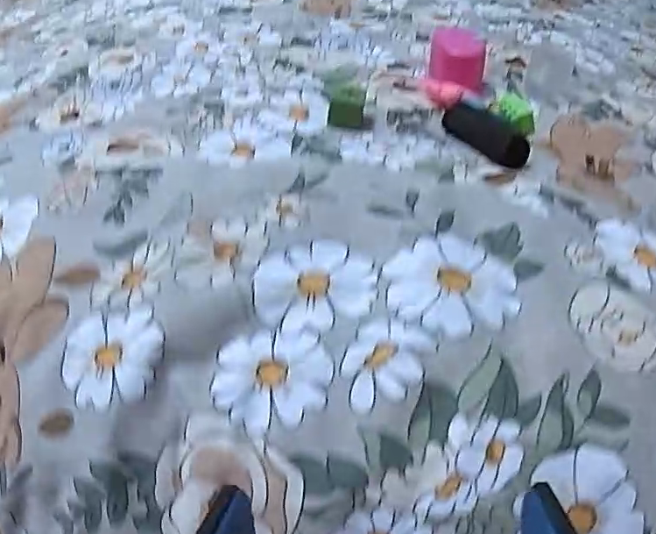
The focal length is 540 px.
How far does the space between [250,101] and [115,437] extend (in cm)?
34.0

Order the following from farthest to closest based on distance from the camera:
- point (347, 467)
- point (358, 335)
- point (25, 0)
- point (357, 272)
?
point (25, 0) > point (357, 272) > point (358, 335) > point (347, 467)

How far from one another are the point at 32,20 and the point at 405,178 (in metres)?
0.912

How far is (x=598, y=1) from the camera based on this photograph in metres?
0.993

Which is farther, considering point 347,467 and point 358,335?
point 358,335

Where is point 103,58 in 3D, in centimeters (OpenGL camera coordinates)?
(-28.5, 27.3, -60.6)

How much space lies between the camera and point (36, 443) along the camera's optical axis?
25.3 cm

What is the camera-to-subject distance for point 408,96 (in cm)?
51.2

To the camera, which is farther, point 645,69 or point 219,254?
point 645,69

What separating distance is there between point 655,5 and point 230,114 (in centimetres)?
122.5

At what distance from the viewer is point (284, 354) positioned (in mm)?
280

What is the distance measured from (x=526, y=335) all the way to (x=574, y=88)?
0.427m

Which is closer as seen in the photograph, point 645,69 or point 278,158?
point 278,158

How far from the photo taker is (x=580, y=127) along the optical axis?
1.598ft

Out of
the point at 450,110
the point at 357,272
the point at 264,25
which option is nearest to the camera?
the point at 357,272

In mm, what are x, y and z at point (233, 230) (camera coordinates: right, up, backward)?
(-61, 25, -343)

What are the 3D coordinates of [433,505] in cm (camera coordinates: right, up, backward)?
(5.0, -11.4, -23.7)

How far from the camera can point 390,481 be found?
0.243 m

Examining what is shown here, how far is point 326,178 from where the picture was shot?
0.393 metres

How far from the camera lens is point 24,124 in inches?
19.21

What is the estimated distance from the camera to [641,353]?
26.7 centimetres

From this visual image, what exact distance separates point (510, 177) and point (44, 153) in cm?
40.1

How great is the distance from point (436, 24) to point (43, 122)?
0.519 metres
